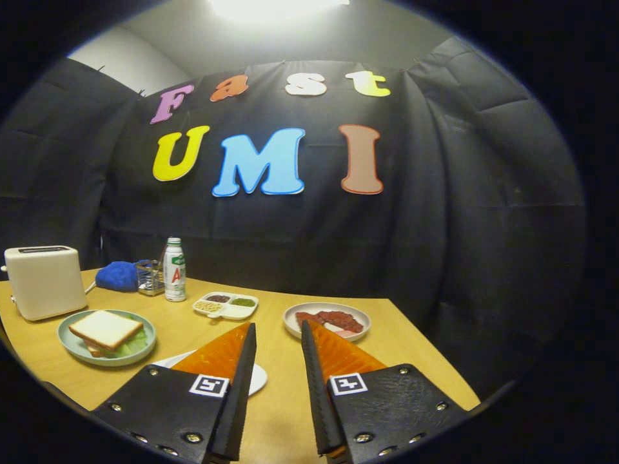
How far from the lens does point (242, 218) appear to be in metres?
0.730

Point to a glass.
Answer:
[150,277]

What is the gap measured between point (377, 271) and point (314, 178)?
438mm

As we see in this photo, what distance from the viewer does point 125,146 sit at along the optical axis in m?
0.825

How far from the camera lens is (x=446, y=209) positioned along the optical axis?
67.9 cm

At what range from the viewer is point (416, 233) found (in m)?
0.704

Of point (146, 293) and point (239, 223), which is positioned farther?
point (239, 223)

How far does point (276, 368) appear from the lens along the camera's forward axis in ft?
0.868

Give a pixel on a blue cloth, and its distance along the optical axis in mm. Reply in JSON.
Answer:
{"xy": [117, 276], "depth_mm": 439}

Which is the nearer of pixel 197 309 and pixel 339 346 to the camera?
pixel 339 346

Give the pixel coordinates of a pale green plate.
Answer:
(82,348)

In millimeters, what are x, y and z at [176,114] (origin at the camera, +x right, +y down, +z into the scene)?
(-710, -781, 830)

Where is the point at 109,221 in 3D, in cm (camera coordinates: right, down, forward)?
(-112.5, -8.9, 80.2)

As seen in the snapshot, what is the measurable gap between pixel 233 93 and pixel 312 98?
42.1 cm

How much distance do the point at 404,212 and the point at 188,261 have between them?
0.857m

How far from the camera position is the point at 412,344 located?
342mm

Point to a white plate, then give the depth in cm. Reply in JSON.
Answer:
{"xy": [256, 381], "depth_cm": 21.5}

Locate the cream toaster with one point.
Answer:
(44,281)

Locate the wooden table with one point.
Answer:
(282,399)

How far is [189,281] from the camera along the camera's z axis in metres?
0.700

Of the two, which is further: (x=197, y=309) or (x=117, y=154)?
(x=117, y=154)

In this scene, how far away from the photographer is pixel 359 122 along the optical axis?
2.376 feet

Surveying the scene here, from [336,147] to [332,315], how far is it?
63.8 cm
